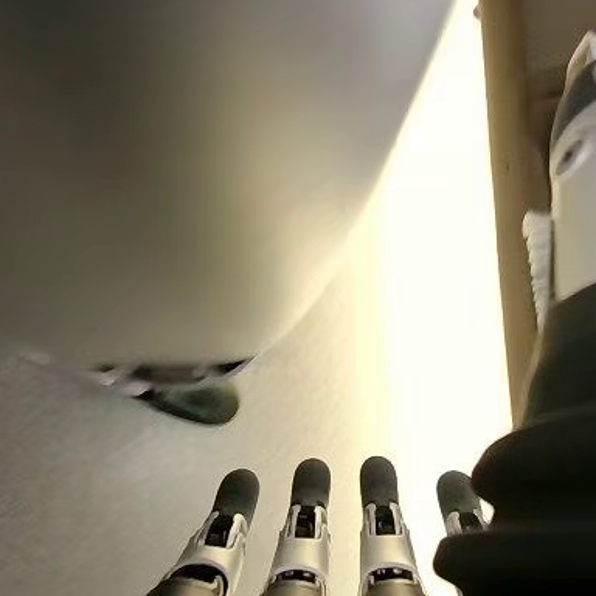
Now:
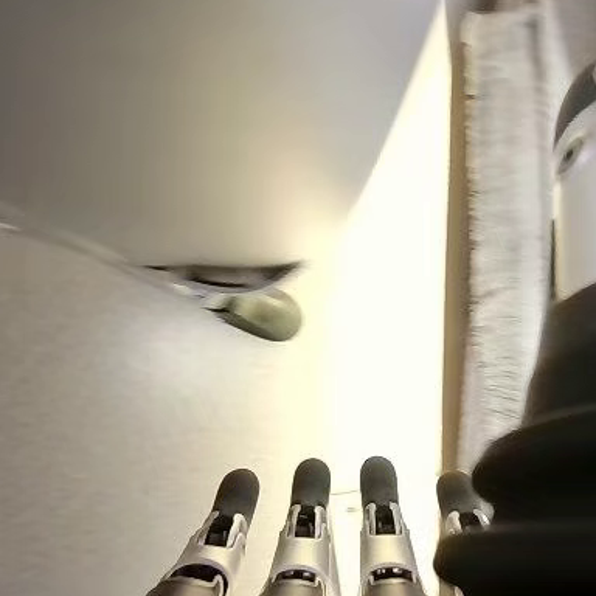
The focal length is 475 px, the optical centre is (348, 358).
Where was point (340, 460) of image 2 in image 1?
out of view
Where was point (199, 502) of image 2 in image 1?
out of view
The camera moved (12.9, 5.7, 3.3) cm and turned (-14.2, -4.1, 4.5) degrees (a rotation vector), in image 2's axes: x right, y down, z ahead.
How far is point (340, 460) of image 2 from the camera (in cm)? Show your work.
Same point in image 1: out of view, so can't triangulate
Depth ≈ 59.2 cm
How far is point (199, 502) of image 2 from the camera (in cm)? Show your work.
Same point in image 1: out of view, so can't triangulate
Depth ≈ 57.3 cm
